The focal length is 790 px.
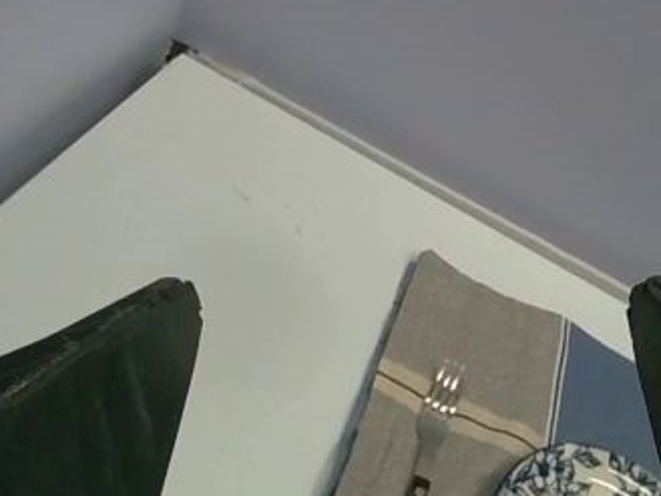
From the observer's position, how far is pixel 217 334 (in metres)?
0.563

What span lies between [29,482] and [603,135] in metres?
0.673

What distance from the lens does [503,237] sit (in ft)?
2.474

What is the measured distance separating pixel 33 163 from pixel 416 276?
32.0 centimetres

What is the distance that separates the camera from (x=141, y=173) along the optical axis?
0.636 metres

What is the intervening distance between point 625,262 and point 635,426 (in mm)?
198

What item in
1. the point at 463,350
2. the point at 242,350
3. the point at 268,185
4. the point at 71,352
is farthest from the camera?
the point at 268,185

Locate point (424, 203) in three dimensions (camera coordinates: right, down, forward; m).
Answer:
(0.090, -0.042, 0.744)

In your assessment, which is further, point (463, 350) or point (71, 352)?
point (463, 350)

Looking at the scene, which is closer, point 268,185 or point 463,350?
point 463,350

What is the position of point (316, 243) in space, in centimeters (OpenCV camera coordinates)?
(-1.0, -0.4, 65.4)

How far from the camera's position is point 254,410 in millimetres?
532

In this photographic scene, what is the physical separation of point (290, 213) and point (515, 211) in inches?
9.70

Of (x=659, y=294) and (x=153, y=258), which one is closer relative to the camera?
(x=659, y=294)

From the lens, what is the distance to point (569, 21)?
641mm

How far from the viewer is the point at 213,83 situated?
29.41 inches

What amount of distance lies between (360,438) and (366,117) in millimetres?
350

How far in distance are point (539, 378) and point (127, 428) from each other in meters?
0.547

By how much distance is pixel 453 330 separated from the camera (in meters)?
0.635

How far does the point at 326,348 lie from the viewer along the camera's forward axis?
588 mm

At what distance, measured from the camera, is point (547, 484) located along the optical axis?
55.9 centimetres

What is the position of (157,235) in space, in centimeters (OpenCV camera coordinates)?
(-12.5, -1.0, 60.1)

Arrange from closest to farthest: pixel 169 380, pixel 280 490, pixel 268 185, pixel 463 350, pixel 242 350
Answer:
pixel 169 380 < pixel 280 490 < pixel 242 350 < pixel 463 350 < pixel 268 185
